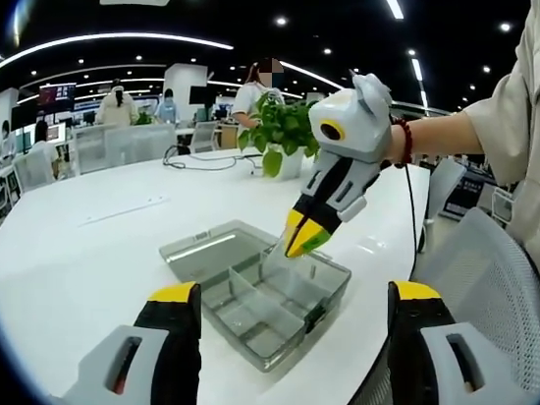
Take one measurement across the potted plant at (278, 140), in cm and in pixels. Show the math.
Physical size ≈ 26.3 cm
Edges: (271, 176), (286, 104)
Size in pixels = √((286 - 271)² + (176 - 104)²) = 74 px
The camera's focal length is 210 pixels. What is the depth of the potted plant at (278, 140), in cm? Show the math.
Distance = focal length · physical size / size in pixels = 210 · 26.3 / 74 = 74.6 cm
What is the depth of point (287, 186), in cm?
70.5
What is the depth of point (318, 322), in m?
0.20
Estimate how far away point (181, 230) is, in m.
0.37
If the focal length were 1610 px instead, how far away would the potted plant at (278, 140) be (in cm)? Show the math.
Distance = focal length · physical size / size in pixels = 1610 · 26.3 / 74 = 572.2 cm
